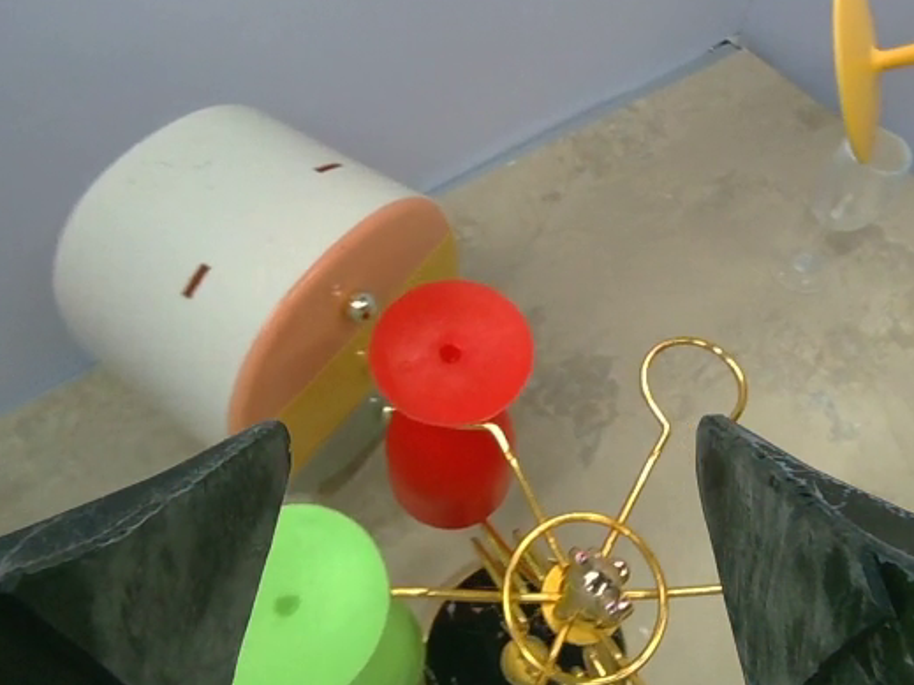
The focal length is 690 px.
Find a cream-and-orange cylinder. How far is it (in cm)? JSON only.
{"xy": [224, 245], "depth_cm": 40.7}
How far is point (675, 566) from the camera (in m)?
0.571
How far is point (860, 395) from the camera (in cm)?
67.2
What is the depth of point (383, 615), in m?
0.253
